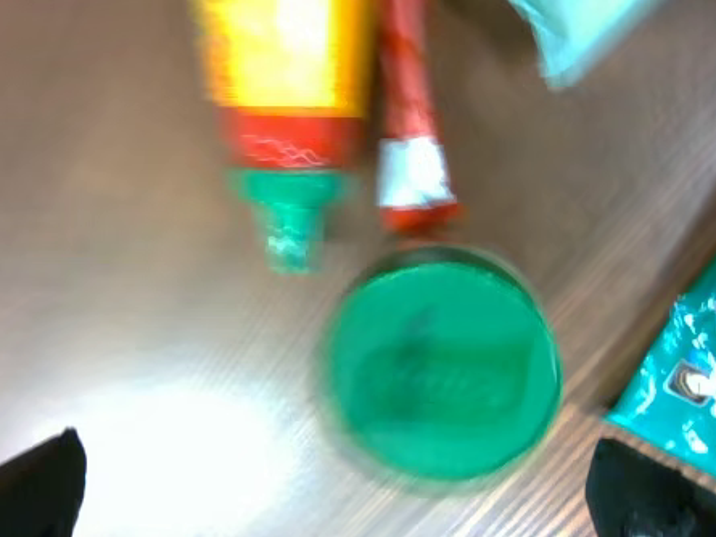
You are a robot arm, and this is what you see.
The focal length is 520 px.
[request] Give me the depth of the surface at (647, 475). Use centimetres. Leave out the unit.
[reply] 7.9
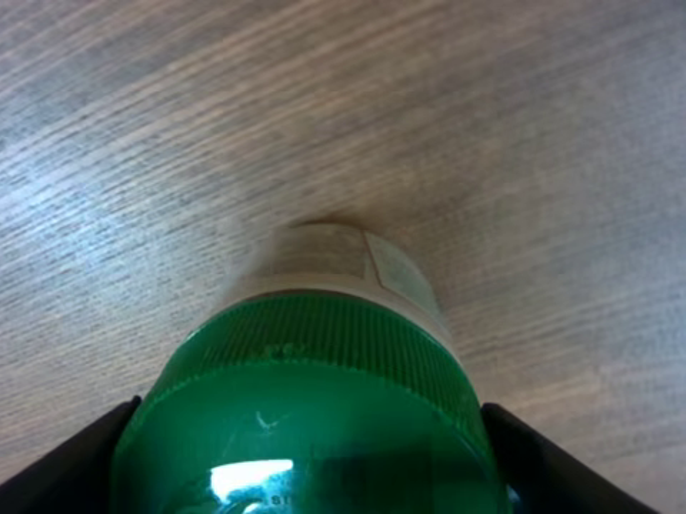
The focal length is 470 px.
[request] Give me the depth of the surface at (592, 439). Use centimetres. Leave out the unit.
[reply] 16.4
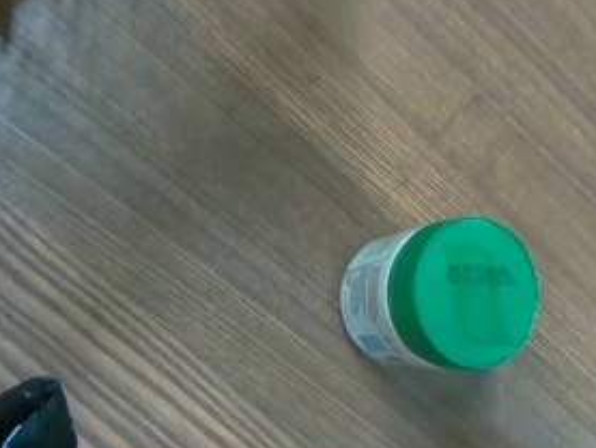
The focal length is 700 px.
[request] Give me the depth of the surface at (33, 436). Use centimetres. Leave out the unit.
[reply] 9.5
